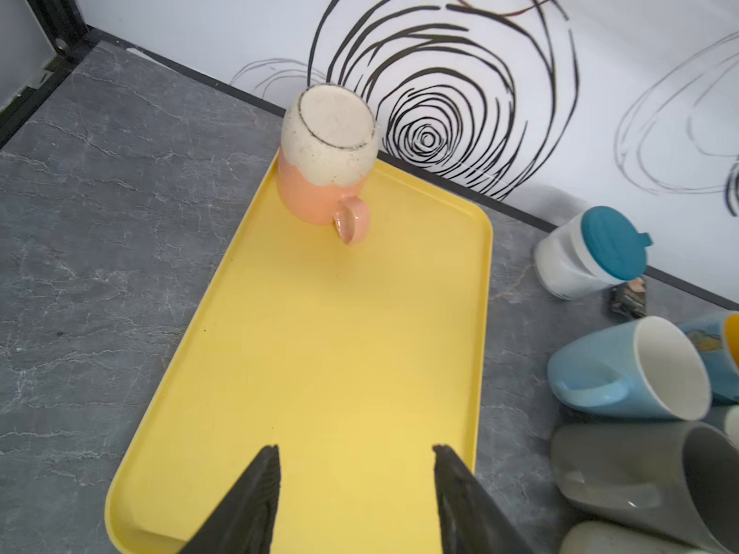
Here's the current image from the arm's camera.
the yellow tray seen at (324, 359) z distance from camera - 11.1 inches
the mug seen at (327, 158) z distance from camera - 10.1 inches
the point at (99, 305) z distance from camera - 9.5 inches
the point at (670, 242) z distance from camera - 18.9 inches
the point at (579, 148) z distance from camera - 15.4 inches
